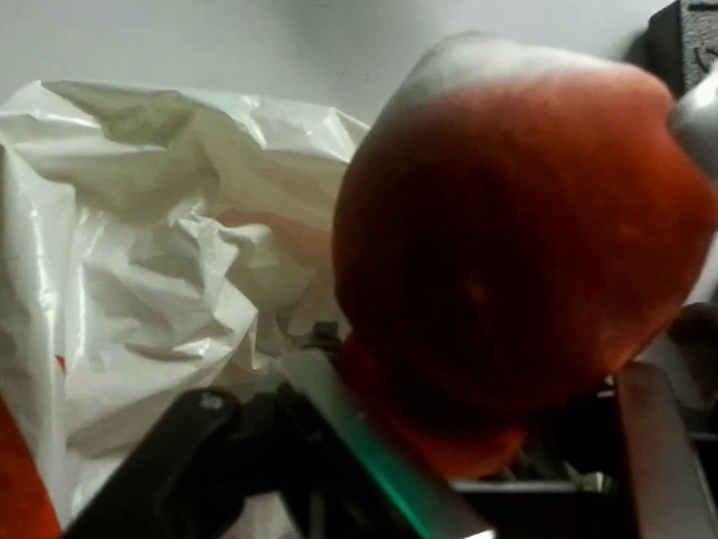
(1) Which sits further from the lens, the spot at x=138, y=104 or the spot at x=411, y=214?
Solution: the spot at x=138, y=104
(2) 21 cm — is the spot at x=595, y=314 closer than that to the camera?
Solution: yep
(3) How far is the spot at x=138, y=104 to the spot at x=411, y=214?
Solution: 18.6 cm
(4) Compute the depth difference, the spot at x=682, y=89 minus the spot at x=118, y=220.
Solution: 7.5 cm
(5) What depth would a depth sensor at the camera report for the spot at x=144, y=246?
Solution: 24.6 cm
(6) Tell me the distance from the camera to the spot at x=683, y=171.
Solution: 9.2 cm
